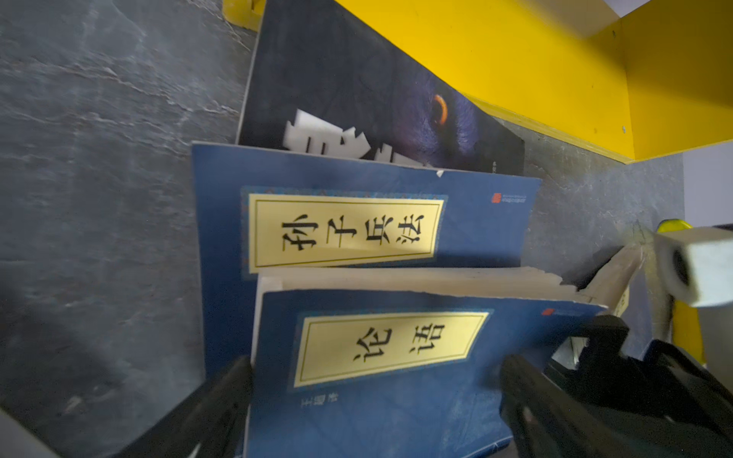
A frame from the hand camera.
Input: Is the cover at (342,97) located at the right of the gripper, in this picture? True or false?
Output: False.
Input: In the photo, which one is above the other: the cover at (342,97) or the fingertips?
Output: The cover at (342,97).
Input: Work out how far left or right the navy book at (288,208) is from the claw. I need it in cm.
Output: 3.0 cm left.
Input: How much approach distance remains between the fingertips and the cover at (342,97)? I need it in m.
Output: Approximately 0.081 m.
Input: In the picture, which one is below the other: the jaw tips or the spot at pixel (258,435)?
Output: The spot at pixel (258,435).
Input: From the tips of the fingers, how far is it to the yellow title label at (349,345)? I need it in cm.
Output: Approximately 1.2 cm.
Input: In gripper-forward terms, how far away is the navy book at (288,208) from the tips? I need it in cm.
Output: Approximately 3.0 cm.
